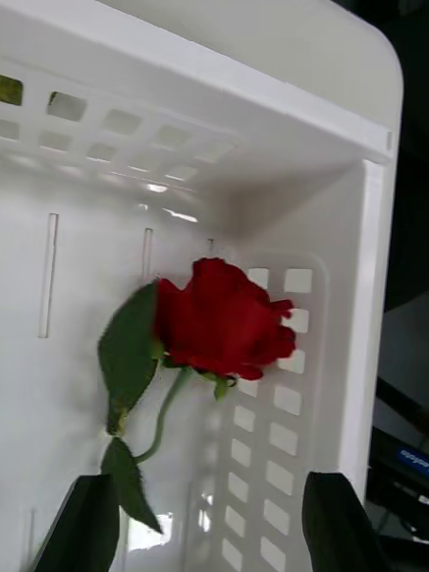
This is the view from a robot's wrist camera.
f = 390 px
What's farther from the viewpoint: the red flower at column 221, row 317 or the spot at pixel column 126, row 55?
The red flower at column 221, row 317.
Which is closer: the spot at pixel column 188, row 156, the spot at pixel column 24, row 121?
The spot at pixel column 24, row 121.
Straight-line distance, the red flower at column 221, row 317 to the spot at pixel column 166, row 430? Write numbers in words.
Eleven centimetres.
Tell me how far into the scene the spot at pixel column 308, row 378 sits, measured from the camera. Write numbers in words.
Twenty-three centimetres.
